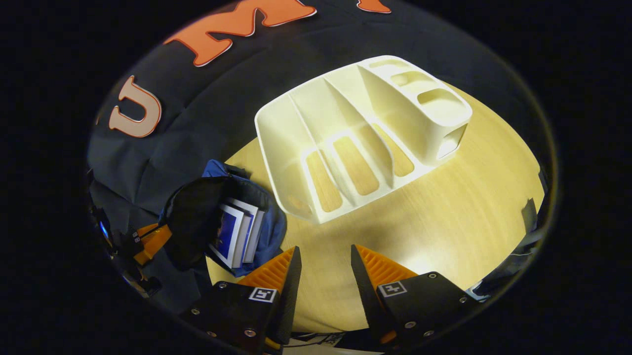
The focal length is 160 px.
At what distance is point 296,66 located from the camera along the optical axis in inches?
13.56

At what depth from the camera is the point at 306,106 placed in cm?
28.9

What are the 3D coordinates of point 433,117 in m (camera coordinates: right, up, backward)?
(0.148, 0.093, -0.144)

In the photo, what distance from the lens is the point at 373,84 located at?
231 mm

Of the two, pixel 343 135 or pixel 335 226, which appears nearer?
pixel 335 226

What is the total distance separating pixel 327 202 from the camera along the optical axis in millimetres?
326

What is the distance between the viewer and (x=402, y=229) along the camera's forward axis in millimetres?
235

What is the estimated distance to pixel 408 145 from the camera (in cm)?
26.8

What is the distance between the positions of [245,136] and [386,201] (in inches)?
21.44

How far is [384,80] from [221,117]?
0.482m

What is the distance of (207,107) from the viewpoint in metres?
0.348

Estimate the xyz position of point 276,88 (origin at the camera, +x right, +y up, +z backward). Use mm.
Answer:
(-126, 331, -404)

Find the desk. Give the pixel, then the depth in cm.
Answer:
(444, 217), 20.4 cm

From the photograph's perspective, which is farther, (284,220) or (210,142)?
(210,142)

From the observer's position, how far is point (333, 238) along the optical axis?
288mm

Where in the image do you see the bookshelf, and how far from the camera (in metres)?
(355, 132), 0.359 metres

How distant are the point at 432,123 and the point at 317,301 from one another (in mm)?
405

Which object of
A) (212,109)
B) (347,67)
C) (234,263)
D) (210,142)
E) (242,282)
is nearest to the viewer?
(242,282)

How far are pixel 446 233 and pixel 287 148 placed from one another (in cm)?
38.0
